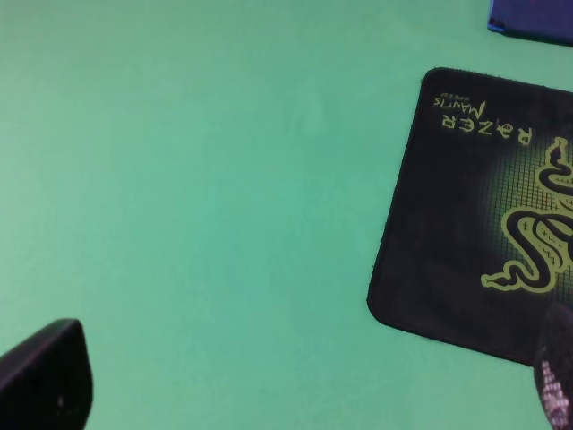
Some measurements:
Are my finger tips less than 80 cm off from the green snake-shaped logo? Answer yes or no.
yes
